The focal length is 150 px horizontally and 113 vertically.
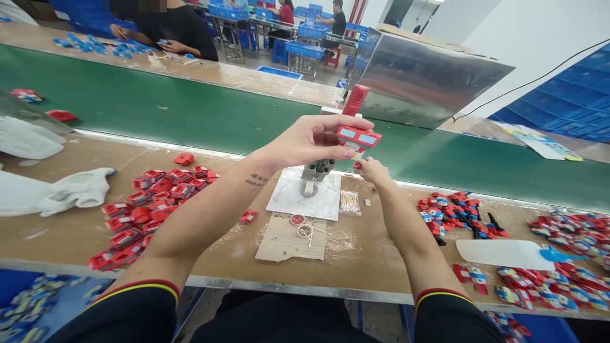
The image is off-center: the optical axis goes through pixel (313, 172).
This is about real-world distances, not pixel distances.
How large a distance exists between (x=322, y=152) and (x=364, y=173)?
1.039ft

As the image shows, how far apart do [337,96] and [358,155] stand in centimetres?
103.6

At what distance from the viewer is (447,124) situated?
1111 millimetres

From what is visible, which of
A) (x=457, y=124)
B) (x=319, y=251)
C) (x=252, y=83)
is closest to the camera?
(x=319, y=251)

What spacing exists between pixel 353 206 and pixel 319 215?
0.381 feet

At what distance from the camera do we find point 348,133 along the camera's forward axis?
16.8cm

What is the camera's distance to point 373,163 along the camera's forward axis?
0.464 meters

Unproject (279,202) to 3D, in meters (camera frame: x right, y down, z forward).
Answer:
(-0.095, 0.112, 0.419)

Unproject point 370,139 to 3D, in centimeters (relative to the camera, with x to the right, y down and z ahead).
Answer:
(6.2, -4.7, 16.2)

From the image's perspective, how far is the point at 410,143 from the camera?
1150 millimetres

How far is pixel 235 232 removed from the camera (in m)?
0.369

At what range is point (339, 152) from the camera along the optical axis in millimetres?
174

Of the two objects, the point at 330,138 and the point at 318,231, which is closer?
the point at 330,138

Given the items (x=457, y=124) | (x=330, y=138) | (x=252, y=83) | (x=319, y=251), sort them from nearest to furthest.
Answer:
(x=330, y=138) < (x=319, y=251) < (x=252, y=83) < (x=457, y=124)

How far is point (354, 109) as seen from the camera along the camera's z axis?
188mm

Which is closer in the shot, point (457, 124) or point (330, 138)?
point (330, 138)

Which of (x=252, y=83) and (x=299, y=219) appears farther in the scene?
(x=252, y=83)

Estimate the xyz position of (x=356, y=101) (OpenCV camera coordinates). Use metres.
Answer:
(0.052, -0.114, 0.182)

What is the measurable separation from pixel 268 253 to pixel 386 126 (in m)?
1.078

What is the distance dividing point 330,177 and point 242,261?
36.5 cm

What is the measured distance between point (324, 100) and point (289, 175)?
29.79 inches

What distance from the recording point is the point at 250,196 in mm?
209

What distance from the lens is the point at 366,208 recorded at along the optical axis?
0.468 metres
